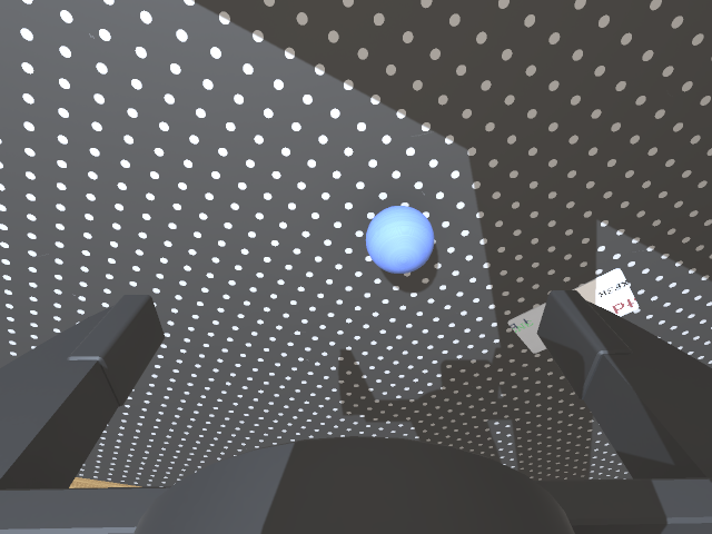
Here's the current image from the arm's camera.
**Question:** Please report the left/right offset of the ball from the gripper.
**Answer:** 26 mm right

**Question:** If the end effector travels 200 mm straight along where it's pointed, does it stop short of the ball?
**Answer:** no

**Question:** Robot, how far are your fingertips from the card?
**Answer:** around 250 mm

